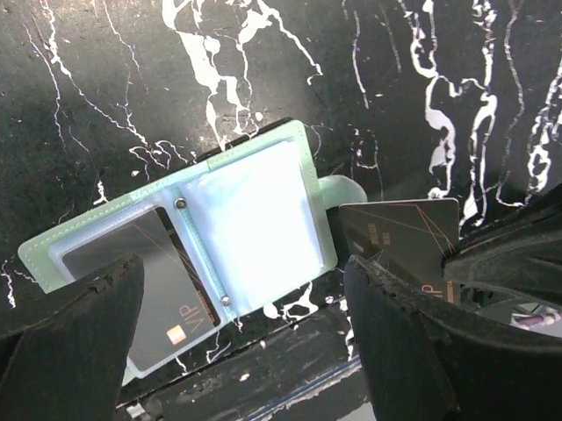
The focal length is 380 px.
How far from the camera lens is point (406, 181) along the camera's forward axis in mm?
271

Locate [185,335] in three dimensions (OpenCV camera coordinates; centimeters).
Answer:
(-5.6, 7.3, 21.6)

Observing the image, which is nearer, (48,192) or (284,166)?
(48,192)

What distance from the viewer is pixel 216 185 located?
198 mm

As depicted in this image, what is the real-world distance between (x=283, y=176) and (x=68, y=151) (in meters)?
0.110

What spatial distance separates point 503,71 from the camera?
10.89 inches

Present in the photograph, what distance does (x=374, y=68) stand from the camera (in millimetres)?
229

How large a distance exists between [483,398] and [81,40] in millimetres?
185

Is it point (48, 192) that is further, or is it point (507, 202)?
point (507, 202)

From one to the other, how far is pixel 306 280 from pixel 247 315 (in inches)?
1.79

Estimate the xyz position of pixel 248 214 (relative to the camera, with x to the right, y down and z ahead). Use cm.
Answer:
(-1.9, 0.2, 21.2)

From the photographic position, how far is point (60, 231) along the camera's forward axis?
17.4cm

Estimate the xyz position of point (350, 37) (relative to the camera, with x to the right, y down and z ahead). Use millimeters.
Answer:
(39, -97, 216)

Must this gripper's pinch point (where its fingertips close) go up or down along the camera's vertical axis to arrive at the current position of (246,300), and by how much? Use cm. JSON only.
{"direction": "down", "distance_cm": 3.6}

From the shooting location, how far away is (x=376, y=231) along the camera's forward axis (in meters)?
0.217

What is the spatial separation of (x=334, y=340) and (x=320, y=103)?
0.588 feet

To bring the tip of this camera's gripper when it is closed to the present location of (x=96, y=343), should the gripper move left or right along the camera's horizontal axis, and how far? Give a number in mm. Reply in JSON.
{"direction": "left", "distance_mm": 34}

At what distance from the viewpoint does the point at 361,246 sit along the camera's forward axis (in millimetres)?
233

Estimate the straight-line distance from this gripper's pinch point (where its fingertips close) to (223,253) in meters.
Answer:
0.067

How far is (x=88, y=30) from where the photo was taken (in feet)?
0.518

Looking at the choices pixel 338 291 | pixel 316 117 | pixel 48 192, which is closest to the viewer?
pixel 48 192

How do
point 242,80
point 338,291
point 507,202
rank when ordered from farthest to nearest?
point 507,202 → point 338,291 → point 242,80

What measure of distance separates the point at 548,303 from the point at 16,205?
250 millimetres

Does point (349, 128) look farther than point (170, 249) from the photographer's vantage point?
Yes

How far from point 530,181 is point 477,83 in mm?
117

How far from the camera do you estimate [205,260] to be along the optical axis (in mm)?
209

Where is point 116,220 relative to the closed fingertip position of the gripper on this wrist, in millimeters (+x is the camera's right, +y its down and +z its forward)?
(-64, -14, 28)
